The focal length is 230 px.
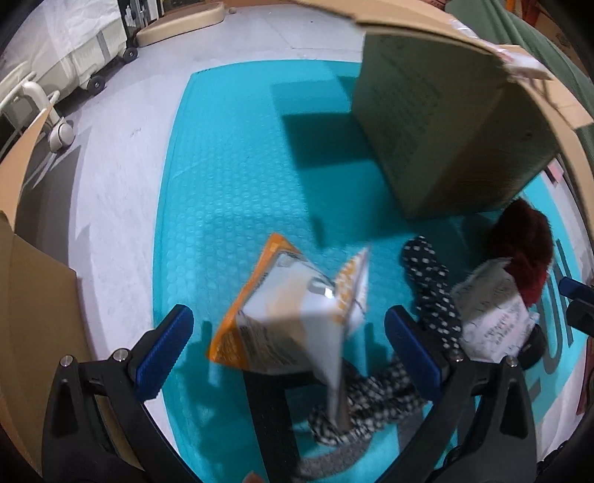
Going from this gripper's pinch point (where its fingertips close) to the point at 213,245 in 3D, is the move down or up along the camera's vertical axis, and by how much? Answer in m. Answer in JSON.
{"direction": "up", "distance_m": 0.029}

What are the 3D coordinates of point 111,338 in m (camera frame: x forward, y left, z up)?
(0.127, 0.142, -0.081)

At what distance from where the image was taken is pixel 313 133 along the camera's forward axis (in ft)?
0.69

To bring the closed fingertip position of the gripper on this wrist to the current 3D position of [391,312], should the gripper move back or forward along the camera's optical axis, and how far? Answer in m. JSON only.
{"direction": "back", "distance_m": 0.030}

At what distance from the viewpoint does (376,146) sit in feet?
0.64

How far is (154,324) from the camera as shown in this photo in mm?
134

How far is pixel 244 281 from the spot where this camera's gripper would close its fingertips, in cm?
3.6

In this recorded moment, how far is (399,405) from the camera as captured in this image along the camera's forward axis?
101 millimetres

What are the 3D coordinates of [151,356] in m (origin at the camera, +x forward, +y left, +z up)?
(0.063, 0.050, -0.043)

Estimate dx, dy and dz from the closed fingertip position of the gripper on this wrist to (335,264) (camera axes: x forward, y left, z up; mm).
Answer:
(26, -32, 16)

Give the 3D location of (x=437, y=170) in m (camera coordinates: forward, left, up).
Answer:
(0.120, -0.096, 0.043)

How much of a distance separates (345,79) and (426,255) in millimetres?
276

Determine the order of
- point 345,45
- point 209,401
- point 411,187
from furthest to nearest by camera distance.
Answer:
point 345,45, point 411,187, point 209,401

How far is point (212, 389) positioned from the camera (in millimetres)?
118

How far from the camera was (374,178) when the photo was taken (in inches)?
7.49

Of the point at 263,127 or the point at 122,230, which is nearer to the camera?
the point at 122,230

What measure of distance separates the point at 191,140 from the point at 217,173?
6.2 cm

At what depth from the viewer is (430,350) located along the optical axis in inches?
2.62

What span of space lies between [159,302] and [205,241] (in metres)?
0.06

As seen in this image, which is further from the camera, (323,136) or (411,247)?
(323,136)

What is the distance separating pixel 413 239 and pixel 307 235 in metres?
0.09

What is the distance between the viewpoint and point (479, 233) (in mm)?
172

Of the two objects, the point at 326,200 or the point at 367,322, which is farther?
the point at 326,200

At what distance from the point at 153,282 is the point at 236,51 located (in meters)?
0.46

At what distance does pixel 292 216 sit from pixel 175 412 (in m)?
0.17

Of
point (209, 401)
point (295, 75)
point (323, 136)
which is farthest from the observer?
point (295, 75)

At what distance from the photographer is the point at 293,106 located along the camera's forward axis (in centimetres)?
23.1
